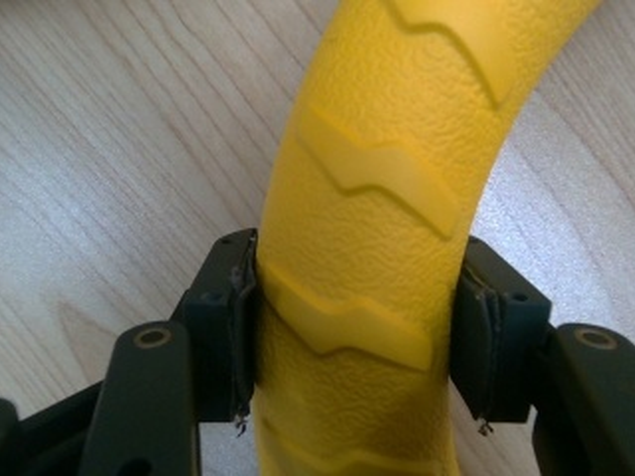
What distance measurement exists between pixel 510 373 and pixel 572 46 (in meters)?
0.081

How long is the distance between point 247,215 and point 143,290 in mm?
35

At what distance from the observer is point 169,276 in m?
0.114

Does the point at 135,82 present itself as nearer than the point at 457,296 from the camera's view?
No

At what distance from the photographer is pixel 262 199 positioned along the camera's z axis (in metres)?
0.110

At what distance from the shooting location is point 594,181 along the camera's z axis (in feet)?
0.350

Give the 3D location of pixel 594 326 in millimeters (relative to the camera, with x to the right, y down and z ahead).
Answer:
(45, 14, 71)

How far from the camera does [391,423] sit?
7.1cm

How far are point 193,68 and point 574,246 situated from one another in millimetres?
106

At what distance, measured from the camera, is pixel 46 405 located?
0.119 meters

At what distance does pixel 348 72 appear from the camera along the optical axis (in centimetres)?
6.5

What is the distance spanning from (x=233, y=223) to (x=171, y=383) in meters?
0.058

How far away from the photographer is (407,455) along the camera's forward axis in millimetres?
72

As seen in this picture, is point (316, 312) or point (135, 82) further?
point (135, 82)

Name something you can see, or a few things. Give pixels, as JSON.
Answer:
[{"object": "yellow ring", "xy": [366, 199]}]

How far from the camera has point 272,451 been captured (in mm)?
79

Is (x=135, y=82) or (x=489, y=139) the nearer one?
(x=489, y=139)

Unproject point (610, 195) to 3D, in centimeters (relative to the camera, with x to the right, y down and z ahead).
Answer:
(7.2, -1.0, 10.7)
